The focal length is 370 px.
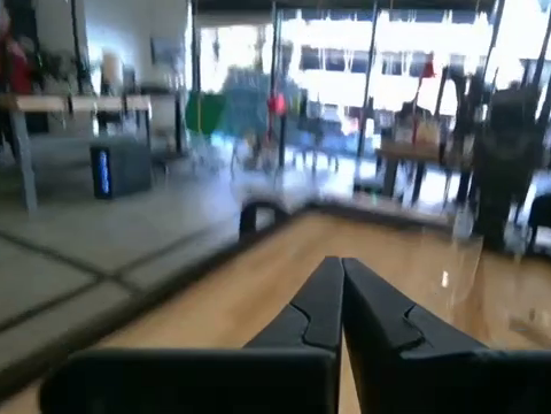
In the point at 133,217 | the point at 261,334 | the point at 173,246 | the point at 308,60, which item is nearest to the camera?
the point at 261,334

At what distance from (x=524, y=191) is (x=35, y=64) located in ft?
13.05

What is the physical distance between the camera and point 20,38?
3.71 m

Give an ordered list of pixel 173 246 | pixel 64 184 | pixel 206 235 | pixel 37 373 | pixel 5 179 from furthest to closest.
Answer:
1. pixel 64 184
2. pixel 5 179
3. pixel 206 235
4. pixel 173 246
5. pixel 37 373

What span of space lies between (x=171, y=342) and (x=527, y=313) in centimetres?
45.1

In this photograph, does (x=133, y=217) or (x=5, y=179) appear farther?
(x=5, y=179)

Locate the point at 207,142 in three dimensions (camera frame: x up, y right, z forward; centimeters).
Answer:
(86.0, -89.5, 504.2)

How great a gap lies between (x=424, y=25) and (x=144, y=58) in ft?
10.16

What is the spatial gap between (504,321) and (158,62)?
4.73 m

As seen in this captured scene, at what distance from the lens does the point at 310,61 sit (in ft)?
14.11

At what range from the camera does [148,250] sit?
2.56 metres

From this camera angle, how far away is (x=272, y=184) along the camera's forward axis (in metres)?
4.31

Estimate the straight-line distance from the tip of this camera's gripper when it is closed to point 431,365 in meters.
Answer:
0.06

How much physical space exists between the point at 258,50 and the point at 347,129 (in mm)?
1450

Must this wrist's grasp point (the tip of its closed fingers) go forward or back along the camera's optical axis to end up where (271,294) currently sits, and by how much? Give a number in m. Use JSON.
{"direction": "forward", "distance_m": 0.384}

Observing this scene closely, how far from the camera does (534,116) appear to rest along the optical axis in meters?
0.51

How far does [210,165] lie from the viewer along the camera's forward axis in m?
4.85

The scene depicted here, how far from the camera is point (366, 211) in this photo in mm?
798

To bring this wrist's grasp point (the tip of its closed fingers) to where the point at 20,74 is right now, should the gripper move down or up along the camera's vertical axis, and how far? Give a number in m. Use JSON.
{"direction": "up", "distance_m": 1.155}

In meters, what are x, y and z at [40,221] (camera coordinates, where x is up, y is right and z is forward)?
(-0.108, -1.747, 2.926)

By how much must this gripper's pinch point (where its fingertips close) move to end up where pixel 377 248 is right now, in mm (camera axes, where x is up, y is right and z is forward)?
(-55, 162, 544)

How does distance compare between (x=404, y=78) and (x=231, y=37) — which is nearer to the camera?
(x=404, y=78)

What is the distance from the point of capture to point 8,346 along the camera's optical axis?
1609 millimetres

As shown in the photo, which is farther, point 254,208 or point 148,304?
point 254,208

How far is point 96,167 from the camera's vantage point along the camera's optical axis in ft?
11.28

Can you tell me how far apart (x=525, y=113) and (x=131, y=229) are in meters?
2.78

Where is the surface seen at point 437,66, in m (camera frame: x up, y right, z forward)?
(1.417, 1.634, 3.606)
